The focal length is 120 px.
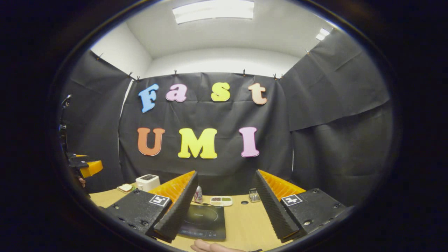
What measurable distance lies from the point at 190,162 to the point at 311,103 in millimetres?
1240

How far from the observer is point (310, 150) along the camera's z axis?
2.390ft

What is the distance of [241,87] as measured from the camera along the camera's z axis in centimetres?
123.4

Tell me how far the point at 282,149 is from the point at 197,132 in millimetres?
852

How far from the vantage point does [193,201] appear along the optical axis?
0.63 metres

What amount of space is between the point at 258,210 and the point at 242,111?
100.0 cm

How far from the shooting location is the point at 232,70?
1336 millimetres

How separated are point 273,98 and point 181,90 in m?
1.04

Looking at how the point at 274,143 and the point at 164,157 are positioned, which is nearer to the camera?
the point at 164,157

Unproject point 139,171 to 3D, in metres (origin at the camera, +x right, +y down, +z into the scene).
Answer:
(-0.841, 0.469, 0.783)

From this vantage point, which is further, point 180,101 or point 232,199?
point 180,101

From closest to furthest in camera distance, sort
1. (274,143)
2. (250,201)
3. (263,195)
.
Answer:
(263,195), (250,201), (274,143)

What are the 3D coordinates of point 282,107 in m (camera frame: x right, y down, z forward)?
(0.641, -0.266, 1.133)

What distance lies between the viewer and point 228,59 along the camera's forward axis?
166.5 centimetres

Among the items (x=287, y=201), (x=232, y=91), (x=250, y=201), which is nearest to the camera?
(x=287, y=201)

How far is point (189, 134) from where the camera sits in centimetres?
103.0

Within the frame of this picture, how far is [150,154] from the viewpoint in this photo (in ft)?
2.88

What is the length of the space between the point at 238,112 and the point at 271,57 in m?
1.91

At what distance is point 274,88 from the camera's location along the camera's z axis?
1.23 metres

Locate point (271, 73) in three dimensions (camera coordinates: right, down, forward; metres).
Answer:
(0.669, -0.928, 1.375)

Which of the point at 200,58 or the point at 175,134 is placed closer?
the point at 175,134

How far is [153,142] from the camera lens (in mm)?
913

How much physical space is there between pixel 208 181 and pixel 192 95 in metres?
0.99
